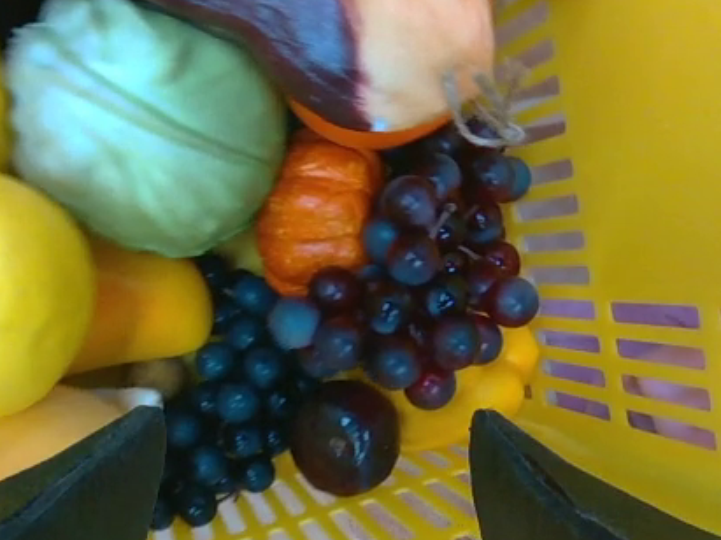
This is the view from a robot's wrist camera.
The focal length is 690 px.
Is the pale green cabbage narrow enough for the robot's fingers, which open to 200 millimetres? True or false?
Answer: true
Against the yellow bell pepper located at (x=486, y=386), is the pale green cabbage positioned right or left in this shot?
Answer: left
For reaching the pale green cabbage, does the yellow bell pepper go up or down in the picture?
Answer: up
